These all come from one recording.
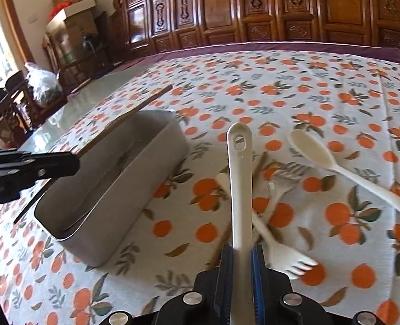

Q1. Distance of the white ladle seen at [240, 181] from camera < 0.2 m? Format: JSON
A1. {"answer": true}

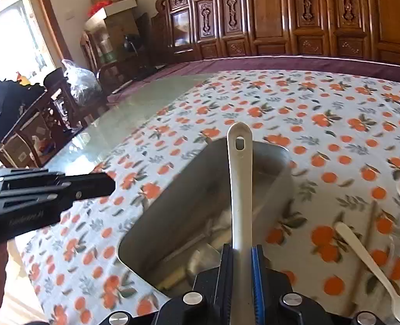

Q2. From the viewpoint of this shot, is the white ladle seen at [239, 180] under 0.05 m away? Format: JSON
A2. {"answer": false}

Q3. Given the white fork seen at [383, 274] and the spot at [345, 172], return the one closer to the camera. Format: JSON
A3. {"answer": "white fork seen at [383, 274]"}

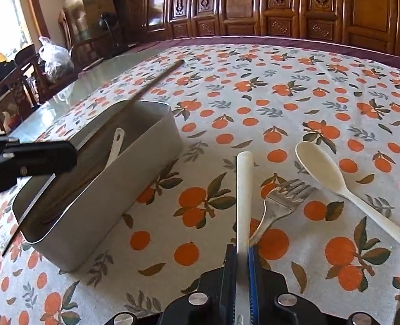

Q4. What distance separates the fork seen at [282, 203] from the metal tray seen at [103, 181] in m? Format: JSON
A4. {"answer_m": 0.157}

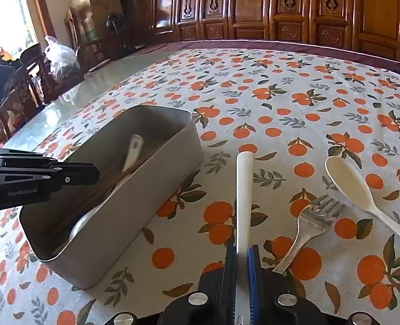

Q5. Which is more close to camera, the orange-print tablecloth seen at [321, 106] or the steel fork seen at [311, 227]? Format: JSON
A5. {"answer": "steel fork"}

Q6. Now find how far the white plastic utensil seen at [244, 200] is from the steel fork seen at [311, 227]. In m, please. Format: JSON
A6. {"answer_m": 0.063}

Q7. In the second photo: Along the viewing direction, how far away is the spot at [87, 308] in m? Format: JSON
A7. {"answer_m": 0.244}

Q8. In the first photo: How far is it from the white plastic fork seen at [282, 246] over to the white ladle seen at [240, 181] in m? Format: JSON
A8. {"answer_m": 0.083}

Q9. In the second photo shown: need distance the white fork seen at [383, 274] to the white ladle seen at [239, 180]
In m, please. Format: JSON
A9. {"answer_m": 0.170}

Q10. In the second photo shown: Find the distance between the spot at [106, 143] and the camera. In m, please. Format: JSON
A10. {"answer_m": 0.633}

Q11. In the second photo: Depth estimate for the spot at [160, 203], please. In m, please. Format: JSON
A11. {"answer_m": 0.281}

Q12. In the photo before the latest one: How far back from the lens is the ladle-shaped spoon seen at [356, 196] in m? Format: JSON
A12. {"answer_m": 0.181}

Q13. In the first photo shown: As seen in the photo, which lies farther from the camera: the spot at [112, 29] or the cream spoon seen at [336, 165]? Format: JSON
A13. {"answer": "spot at [112, 29]"}

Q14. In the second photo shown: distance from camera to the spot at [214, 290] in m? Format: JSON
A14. {"answer_m": 0.081}

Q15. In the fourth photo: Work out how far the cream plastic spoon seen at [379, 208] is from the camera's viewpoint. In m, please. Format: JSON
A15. {"answer_m": 0.170}

